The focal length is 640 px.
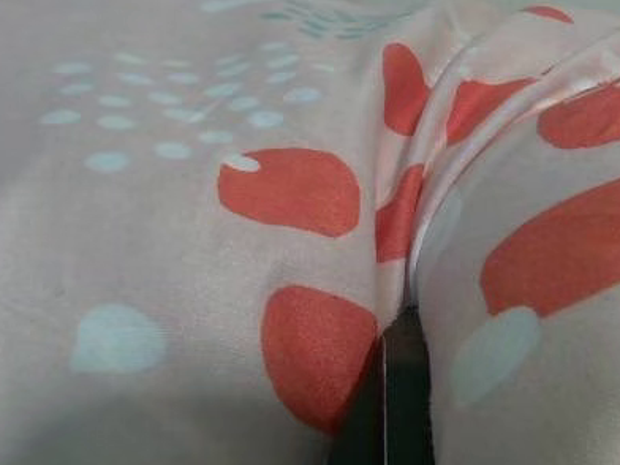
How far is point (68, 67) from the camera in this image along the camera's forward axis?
0.486 ft

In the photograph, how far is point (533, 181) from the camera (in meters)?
0.085

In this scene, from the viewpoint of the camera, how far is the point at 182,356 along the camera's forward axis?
0.084m

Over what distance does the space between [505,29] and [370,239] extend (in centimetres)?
7.2

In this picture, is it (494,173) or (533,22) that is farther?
(533,22)

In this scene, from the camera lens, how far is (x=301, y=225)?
97 millimetres

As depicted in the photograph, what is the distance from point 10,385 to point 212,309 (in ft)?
0.084

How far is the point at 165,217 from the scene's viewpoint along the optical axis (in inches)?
3.89

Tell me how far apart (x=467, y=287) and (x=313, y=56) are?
8.3 centimetres

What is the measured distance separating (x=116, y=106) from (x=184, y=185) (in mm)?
37

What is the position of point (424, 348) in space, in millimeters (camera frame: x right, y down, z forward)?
(15, 15, 80)

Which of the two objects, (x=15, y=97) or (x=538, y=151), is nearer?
(x=538, y=151)

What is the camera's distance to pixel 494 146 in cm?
10.6

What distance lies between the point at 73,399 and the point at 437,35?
4.20 inches

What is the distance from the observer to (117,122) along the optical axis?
0.126 m

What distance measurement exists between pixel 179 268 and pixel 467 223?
0.040m

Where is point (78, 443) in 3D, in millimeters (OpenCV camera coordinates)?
(-28, 26, 81)

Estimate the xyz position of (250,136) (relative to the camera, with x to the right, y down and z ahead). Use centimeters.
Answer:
(-1.0, -1.7, 11.7)

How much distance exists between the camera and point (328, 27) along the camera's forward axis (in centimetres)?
15.8

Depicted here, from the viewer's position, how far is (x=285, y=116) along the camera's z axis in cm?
12.3
